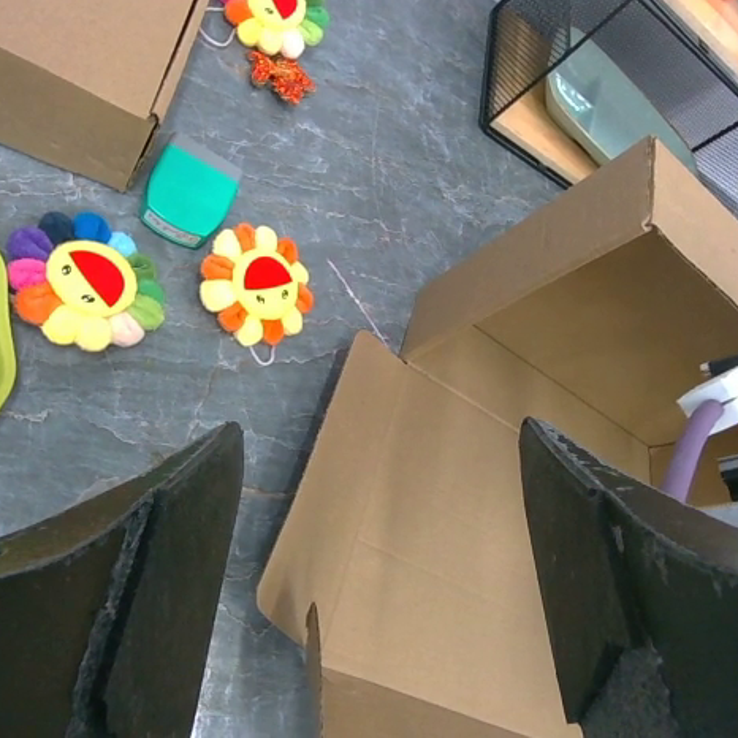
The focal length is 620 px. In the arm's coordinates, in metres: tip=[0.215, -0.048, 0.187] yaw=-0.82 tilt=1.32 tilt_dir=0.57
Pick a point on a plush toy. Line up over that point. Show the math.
Plush toy: pixel (277, 16)
Going straight down, the gripper lands at: (165, 523)
Gap right in the picture ≈ 0.024 m
Gap up in the picture ≈ 0.320 m
Picture right, in the arm's axes = (cos(yaw), sin(yaw)) = (cos(-0.82), sin(-0.82)) = (0.682, -0.731)
Picture up, in the arm's axes = (-sin(yaw), cos(yaw)) = (0.731, 0.682)
Move = gap right × picture right + gap up × picture up = 0.024 × (0.682, -0.731) + 0.320 × (0.731, 0.682) = (0.250, 0.201) m
Target = tip + move = (0.215, -0.048) + (0.250, 0.201) = (0.465, 0.153) m
Length of the move = √(0.250² + 0.201²) = 0.321 m
Lined up already (within 0.02 m)? 0.321 ≥ 0.02, so no
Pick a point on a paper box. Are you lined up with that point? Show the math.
Paper box: pixel (585, 319)
Going straight down, the gripper lands at: (165, 523)
Gap right in the picture ≈ 0.231 m
Gap up in the picture ≈ 0.137 m
Picture right, in the arm's axes = (cos(yaw), sin(yaw)) = (cos(-0.82), sin(-0.82)) = (0.682, -0.731)
Picture up, in the arm's axes = (-sin(yaw), cos(yaw)) = (0.731, 0.682)
Move = gap right × picture right + gap up × picture up = 0.231 × (0.682, -0.731) + 0.137 × (0.731, 0.682) = (0.258, -0.075) m
Target = tip + move = (0.215, -0.048) + (0.258, -0.075) = (0.473, -0.123) m
Length of the move = √(0.258² + (-0.075)²) = 0.269 m
Lined up (within 0.02 m)? 0.269 ≥ 0.02, so no
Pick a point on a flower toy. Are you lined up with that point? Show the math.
Flower toy: pixel (91, 293)
Going straight down, the gripper lands at: (165, 523)
Gap right in the picture ≈ -0.052 m
Gap up in the picture ≈ 0.095 m
Picture right, in the arm's axes = (cos(yaw), sin(yaw)) = (cos(-0.82), sin(-0.82)) = (0.682, -0.731)
Picture up, in the arm's axes = (-sin(yaw), cos(yaw)) = (0.731, 0.682)
Move = gap right × picture right + gap up × picture up = -0.052 × (0.682, -0.731) + 0.095 × (0.731, 0.682) = (0.034, 0.103) m
Target = tip + move = (0.215, -0.048) + (0.034, 0.103) = (0.249, 0.055) m
Length of the move = √(0.034² + 0.103²) = 0.108 m
Lined up (within 0.02 m)? 0.108 ≥ 0.02, so no
